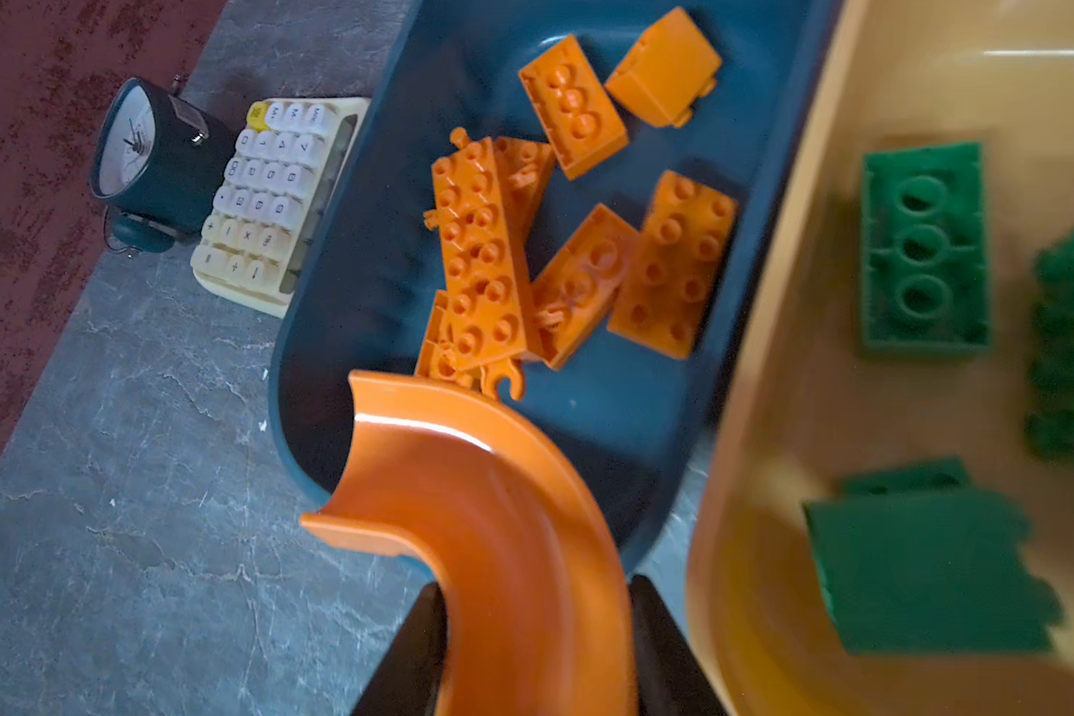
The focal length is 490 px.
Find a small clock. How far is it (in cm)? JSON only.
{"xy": [164, 155], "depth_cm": 30.1}
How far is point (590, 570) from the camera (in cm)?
8.5
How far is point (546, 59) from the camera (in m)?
0.245
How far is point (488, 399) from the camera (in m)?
0.108
